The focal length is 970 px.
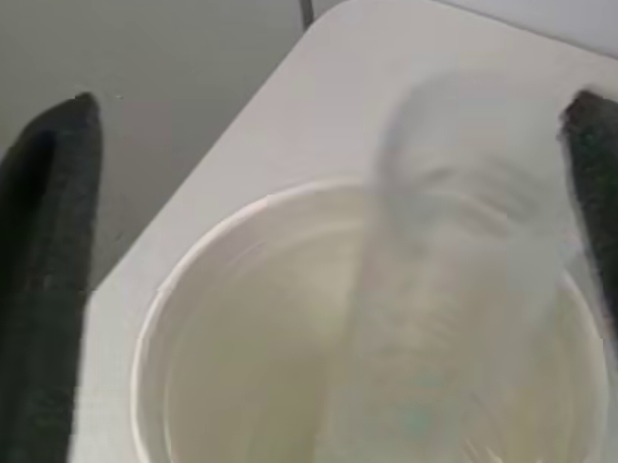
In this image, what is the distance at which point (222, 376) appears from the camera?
0.629ft

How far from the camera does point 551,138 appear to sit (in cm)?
30.9

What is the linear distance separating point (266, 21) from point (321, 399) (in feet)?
0.873

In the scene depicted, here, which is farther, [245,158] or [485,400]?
[245,158]

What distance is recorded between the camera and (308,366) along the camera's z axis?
19.8cm

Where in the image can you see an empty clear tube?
(432, 324)

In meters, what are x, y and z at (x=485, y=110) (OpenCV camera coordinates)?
(0.058, -0.040, 0.320)

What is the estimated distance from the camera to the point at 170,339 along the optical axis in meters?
0.191

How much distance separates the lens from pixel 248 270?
20.3 cm

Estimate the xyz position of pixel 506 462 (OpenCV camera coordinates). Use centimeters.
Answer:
(3.4, 4.0, 17.5)

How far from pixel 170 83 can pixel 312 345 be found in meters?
0.360

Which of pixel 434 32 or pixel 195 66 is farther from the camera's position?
pixel 195 66

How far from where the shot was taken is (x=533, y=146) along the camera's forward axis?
30.9 centimetres

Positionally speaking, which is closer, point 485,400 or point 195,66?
point 485,400

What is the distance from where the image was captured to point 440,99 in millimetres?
326

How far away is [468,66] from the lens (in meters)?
0.332

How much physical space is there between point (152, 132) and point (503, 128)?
1.084 ft

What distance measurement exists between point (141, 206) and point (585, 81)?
0.454 meters
